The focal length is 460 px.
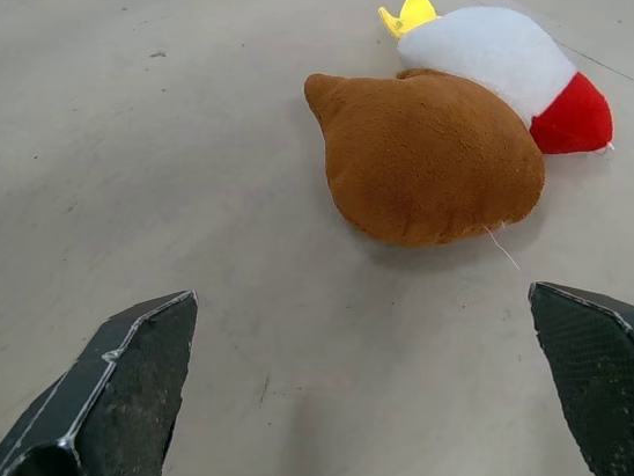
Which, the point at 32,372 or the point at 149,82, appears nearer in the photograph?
the point at 32,372

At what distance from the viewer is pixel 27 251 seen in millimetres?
182

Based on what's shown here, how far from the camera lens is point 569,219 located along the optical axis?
0.628ft

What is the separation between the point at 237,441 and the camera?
0.141 m

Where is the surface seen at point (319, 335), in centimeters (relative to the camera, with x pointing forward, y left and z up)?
(16.4, -0.1, -3.5)

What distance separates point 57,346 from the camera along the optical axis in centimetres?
16.0

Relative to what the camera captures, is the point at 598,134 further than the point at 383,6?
No

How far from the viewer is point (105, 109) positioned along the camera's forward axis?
231mm

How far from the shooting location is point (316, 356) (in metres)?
0.159

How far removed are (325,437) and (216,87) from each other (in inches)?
7.16

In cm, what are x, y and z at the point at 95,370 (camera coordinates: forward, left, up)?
(6.5, 3.2, -1.9)

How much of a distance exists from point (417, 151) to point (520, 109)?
7.1cm

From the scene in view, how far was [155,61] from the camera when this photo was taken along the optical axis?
254 millimetres

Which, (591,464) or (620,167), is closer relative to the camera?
(591,464)

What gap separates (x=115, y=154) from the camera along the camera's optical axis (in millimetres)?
214

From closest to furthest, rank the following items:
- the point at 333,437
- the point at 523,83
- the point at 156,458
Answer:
the point at 156,458 < the point at 333,437 < the point at 523,83

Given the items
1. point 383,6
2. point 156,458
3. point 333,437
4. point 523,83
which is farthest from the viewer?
point 383,6

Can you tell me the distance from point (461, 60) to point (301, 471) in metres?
0.180

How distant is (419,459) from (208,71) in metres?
0.214

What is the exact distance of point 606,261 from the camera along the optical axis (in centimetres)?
18.1

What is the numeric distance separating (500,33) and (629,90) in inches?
3.96

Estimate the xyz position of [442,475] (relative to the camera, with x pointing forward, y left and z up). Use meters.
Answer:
(0.137, -0.039, -0.073)
